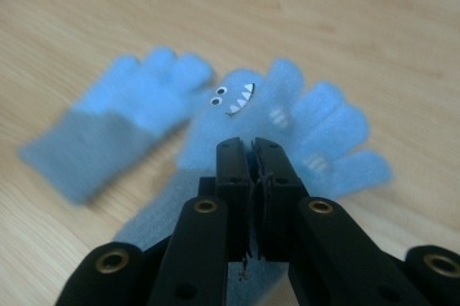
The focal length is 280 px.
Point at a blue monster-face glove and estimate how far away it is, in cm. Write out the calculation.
Location: (145, 95)
Endpoints: (51, 183), (190, 53)
Span in pixels = √((190 − 51)² + (183 − 53)²) = 190 px
Actual span ≈ 13.1 cm
Depth = focal length × actual span / span in pixels = 280 × 13.1 / 190 = 19.3 cm
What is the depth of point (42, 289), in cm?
15.1
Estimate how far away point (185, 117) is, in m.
0.186
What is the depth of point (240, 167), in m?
0.086
